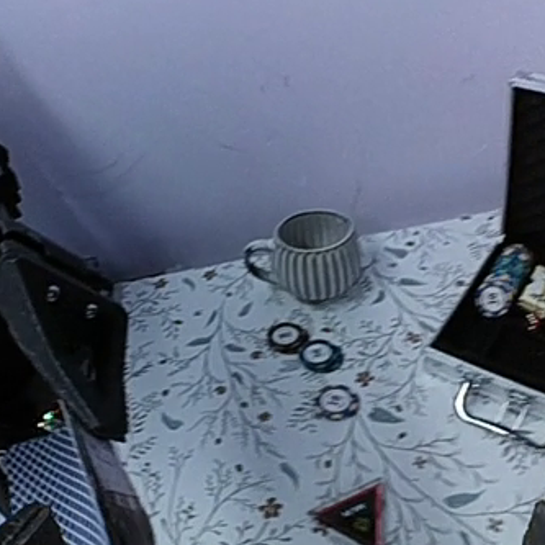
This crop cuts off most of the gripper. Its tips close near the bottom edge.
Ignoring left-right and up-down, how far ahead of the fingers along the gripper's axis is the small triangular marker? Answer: 22.2cm
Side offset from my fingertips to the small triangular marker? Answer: 5.3cm to the right
